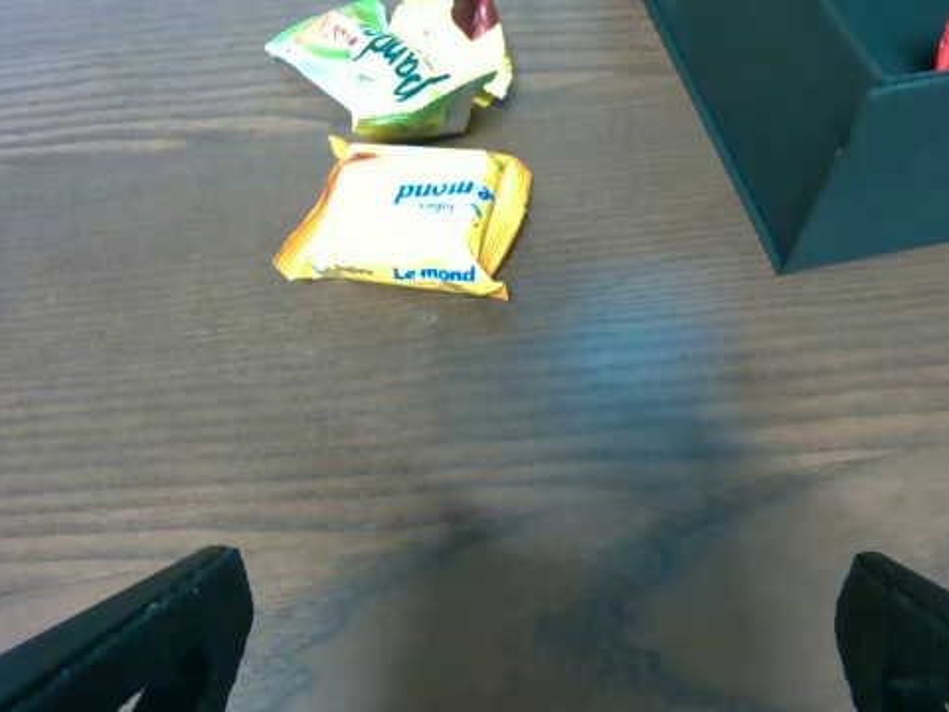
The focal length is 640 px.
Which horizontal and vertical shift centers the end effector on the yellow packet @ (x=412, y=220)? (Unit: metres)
Left 0.042 m / up 0.018 m
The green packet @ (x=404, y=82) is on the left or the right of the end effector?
Left
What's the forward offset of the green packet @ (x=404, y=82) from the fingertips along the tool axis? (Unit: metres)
0.186 m
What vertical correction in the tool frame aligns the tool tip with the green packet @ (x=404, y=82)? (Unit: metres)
Up 0.059 m
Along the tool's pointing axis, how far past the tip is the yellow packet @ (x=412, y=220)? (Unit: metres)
0.144 m
